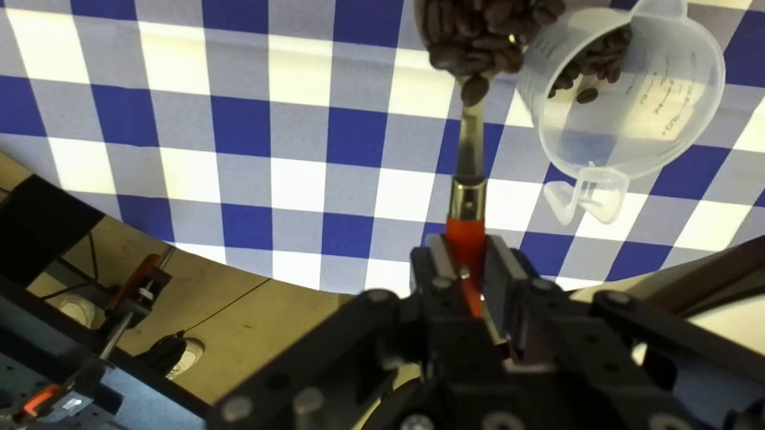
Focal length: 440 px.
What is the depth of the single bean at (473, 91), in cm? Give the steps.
Actual size: about 1.1 cm
Endpoints: (465, 105), (482, 77)
Size in pixels = sqrt((482 - 465)^2 + (105 - 77)^2) = 33 px
Depth = focal length * actual size / size in pixels = 440 * 1.1 / 33 = 14.7 cm
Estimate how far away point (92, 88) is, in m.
0.293
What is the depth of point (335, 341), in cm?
10.3
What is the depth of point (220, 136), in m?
0.314
